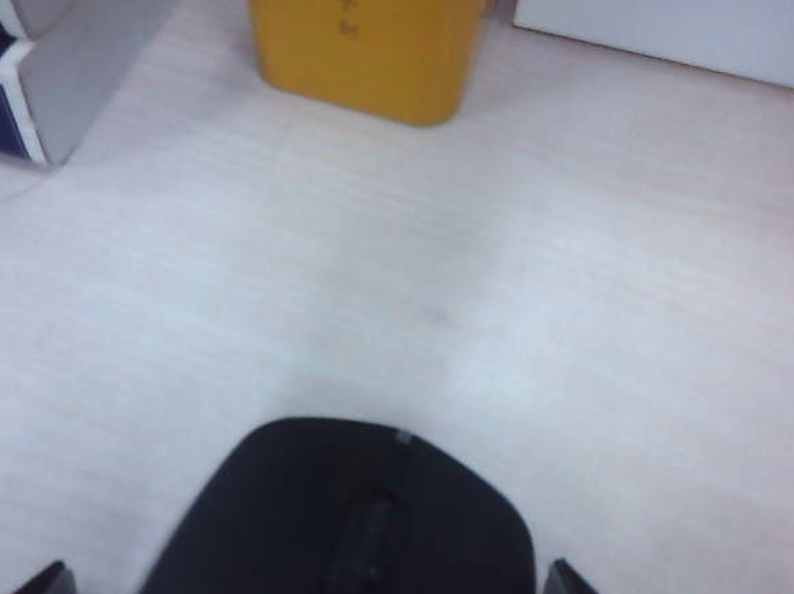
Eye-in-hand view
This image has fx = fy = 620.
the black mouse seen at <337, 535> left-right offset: right by 0.4cm
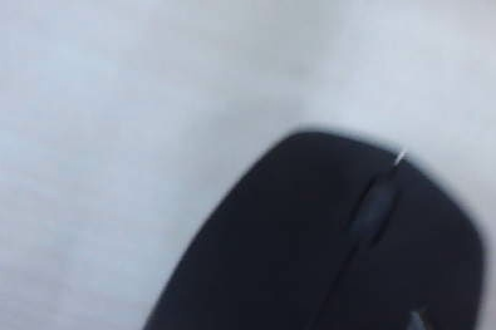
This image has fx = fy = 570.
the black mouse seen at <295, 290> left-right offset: right by 1.9cm
